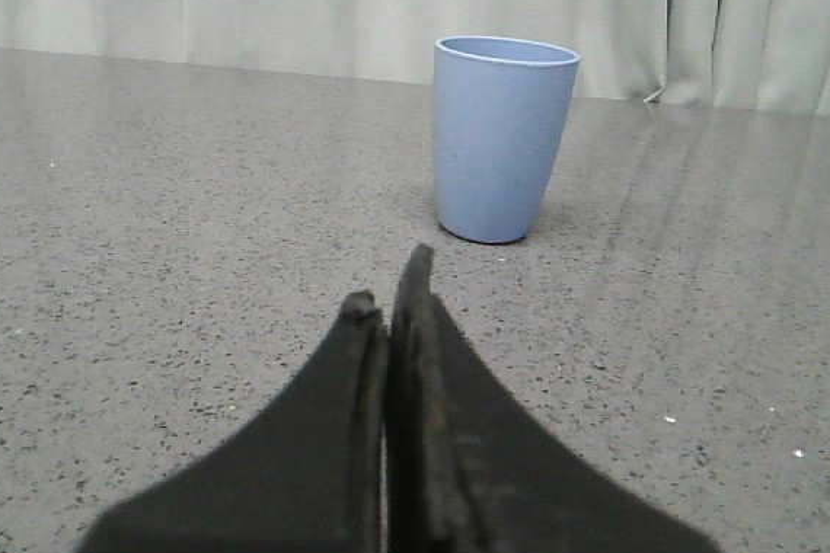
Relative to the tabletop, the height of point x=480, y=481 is 12 cm.
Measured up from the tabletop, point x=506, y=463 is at 12 cm.
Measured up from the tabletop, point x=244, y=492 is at 12 cm.
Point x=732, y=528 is 0 cm above the tabletop.
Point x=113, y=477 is 0 cm above the tabletop.
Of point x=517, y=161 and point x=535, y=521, point x=535, y=521 is higher.
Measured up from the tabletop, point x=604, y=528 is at 12 cm.
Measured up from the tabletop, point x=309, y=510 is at 12 cm.
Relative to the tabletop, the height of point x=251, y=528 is 12 cm.
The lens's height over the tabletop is 17 cm.
